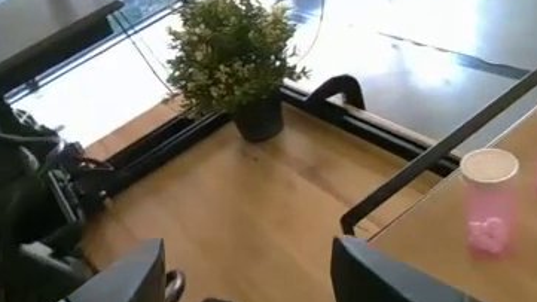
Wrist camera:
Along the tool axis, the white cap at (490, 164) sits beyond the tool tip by 13.8 cm.
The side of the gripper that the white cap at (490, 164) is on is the right.
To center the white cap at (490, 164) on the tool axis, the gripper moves 13.3 cm to the right and 2.7 cm down.
